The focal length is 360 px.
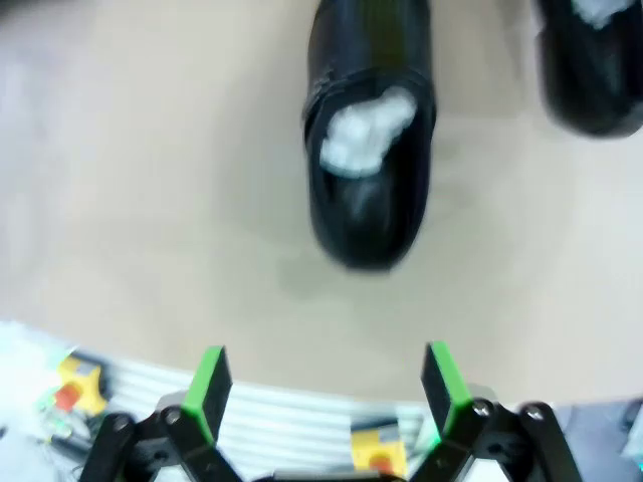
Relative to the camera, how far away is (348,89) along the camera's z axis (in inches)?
7.32

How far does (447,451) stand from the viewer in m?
0.079

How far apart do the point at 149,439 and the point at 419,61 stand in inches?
8.65

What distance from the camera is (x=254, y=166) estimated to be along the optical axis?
28.6 cm

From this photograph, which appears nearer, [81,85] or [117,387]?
[81,85]

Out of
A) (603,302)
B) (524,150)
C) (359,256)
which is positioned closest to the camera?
(359,256)

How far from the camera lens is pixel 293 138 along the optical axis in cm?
27.9

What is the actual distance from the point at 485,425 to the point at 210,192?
0.267 m

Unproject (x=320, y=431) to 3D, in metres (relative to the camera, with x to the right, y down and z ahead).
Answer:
(-0.001, 0.277, 0.507)

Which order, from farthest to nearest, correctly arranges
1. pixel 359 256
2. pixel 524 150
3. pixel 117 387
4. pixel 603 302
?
pixel 117 387 > pixel 603 302 > pixel 524 150 > pixel 359 256

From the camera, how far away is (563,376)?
1.051 ft

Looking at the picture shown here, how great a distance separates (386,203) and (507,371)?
0.239 meters

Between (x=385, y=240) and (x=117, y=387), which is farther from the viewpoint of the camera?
(x=117, y=387)

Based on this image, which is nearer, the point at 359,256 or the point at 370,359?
the point at 359,256

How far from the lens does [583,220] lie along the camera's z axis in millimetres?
279

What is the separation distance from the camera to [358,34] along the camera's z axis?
0.642 ft

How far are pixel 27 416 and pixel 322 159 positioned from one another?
24.95 inches

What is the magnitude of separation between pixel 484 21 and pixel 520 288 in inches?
9.36

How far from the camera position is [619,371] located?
31.7cm

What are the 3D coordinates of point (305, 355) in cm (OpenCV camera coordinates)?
(-1.5, 9.9, 32.6)

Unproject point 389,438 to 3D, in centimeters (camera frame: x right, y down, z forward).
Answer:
(9.3, 26.2, 45.3)

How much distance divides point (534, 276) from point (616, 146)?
0.511ft

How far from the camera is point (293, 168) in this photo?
28.5 centimetres
